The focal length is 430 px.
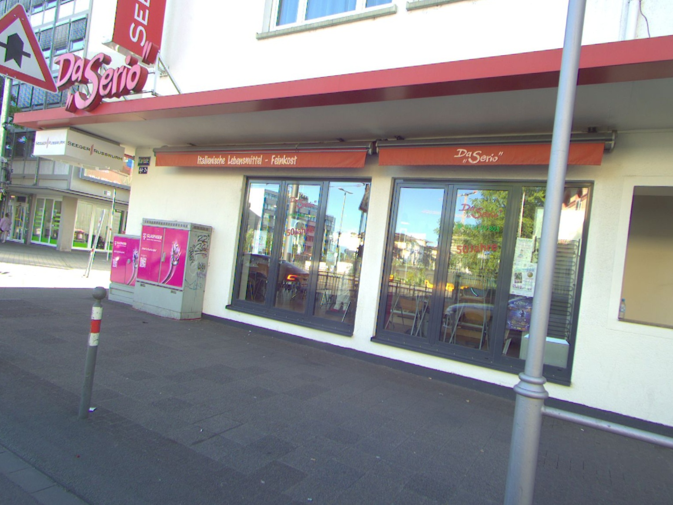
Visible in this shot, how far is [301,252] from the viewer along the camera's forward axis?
50.1ft

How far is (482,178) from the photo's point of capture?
226 inches

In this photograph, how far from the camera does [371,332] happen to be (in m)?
6.41

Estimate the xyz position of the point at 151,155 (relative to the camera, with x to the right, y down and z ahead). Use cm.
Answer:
(-398, -201, 947)

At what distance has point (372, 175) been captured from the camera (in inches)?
261

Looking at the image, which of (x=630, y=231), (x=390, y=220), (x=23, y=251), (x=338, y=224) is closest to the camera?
(x=630, y=231)

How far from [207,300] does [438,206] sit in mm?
9115

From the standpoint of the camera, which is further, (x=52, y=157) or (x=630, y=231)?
(x=52, y=157)

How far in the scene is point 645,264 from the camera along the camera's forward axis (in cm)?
636

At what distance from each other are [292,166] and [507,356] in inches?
168

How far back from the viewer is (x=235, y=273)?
8.01m

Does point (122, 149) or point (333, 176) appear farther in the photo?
point (122, 149)

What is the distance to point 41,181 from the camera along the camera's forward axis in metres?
26.9

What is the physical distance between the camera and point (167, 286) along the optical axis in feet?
26.6

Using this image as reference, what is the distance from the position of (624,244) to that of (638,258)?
6.73 feet

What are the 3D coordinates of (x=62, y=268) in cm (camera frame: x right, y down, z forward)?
(-1054, 60, 1693)

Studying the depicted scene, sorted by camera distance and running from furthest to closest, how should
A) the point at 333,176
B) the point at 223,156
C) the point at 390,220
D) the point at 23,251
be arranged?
the point at 23,251
the point at 223,156
the point at 333,176
the point at 390,220

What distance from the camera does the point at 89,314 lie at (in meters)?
7.59

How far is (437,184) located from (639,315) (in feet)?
12.1

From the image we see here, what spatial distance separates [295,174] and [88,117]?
379 centimetres

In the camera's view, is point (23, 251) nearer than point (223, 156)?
No

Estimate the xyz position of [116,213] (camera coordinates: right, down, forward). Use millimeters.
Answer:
(-15640, -2621, 31226)

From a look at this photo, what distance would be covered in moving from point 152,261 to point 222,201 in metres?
1.74
